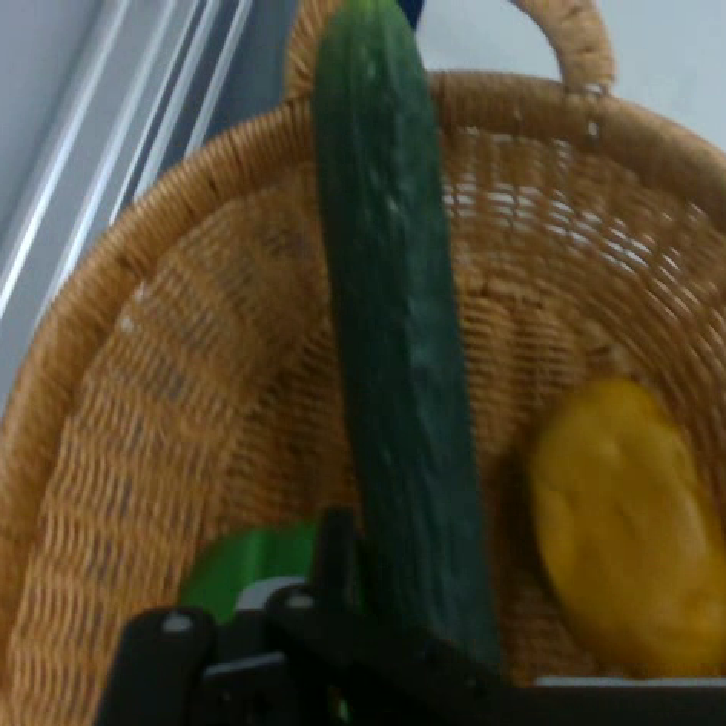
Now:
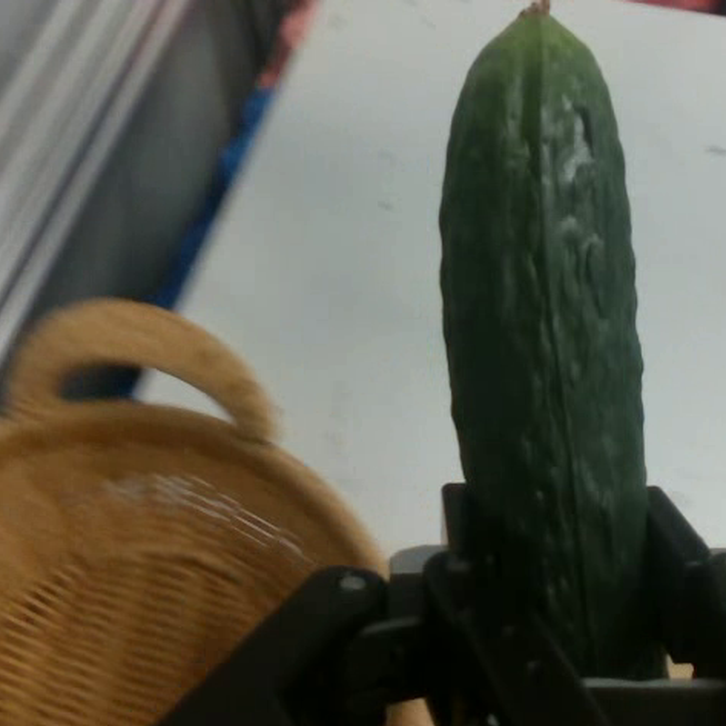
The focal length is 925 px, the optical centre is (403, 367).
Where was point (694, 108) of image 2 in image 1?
out of view
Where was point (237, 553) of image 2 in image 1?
[550, 263]
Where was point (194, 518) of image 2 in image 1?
[495, 227]
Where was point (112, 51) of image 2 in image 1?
out of view
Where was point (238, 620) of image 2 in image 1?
[557, 342]
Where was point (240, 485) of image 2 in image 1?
[560, 169]
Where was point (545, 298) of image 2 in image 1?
moved
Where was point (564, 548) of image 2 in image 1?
moved
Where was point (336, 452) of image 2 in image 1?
hidden
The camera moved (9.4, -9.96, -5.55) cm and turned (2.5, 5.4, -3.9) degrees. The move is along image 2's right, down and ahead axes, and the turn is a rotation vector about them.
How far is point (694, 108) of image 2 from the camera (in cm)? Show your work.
Same point in image 1: out of view, so can't triangulate
Depth: about 61.8 cm
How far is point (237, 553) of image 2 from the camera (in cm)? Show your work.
Same point in image 1: (550, 263)
Lens distortion: small
Without the rotation = (550, 263) rotated by (-2.5, -5.4, 3.9) degrees = (467, 312)
Parallax in y = 312 - 553 = -241 px
Pixels from centre = 312 - 367 = -55 px
Depth = (focal length * move down - pixels from centre * move ahead) / parallax = (925 * (-9.96) - (-55) * (-5.55)) / (-241) = (-9213 - 305.25) / (-241) = -9518.25 / (-241) = 39.5 cm
